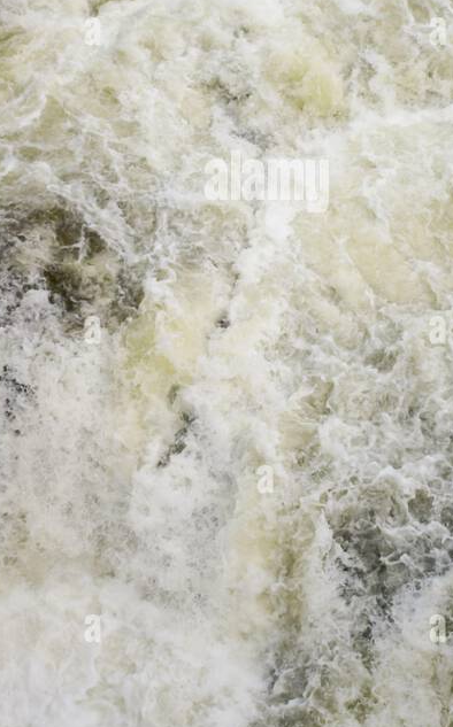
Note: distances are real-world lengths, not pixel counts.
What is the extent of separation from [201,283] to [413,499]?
2.29 meters

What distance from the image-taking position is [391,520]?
7270 mm

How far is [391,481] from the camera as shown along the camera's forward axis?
24.2 feet

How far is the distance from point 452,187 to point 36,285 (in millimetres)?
3471

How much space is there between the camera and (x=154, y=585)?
24.0 feet

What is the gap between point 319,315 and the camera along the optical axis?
8016mm

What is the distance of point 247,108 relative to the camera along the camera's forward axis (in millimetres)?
8955

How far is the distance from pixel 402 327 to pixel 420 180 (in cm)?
140

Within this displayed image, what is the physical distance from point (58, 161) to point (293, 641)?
4.24m

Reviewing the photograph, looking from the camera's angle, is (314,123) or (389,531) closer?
(389,531)

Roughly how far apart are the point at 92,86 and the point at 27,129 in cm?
71

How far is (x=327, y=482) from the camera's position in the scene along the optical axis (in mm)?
7402

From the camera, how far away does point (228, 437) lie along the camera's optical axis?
24.9 ft

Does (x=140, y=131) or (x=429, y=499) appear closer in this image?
(x=429, y=499)

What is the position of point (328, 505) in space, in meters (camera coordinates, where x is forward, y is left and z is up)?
(7.33, -0.71, -0.97)

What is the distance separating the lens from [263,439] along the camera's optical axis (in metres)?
7.54

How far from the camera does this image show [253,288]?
8.08 metres

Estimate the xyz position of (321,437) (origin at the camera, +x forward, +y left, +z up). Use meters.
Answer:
(7.55, -0.68, -0.52)

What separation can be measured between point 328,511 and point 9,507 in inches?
88.8

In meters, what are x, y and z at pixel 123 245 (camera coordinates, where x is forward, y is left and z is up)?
(8.23, 0.82, 0.95)

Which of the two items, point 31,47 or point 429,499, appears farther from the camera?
point 31,47
